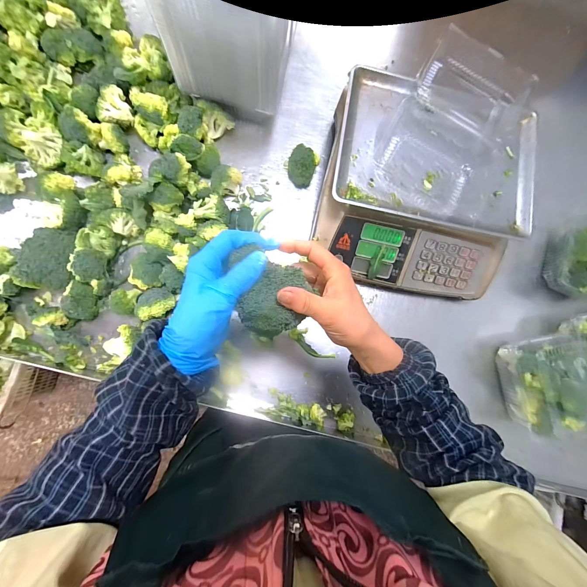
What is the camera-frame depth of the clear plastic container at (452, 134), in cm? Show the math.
Opposite edges: (500, 53), (404, 210)
Real size parallel to the image plane ≈ 30.2 cm
Apparent size = √((500 − 404)² + (210 − 53)²) = 184 px
Focal length ≈ 280 px
Distance from the camera = focal length × real size ÷ apparent size = 280 × 30.2 ÷ 184 = 46.0 cm
